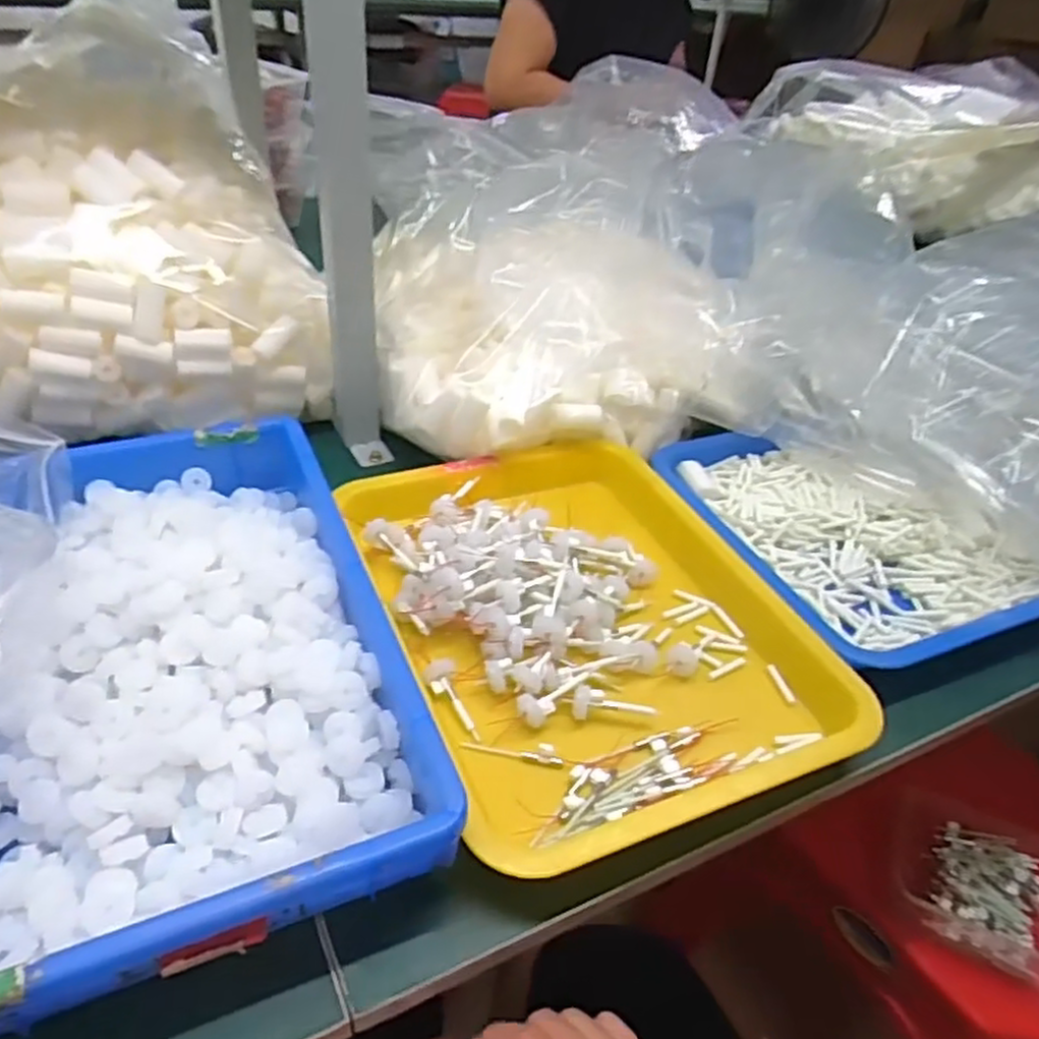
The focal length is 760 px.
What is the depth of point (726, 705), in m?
0.49
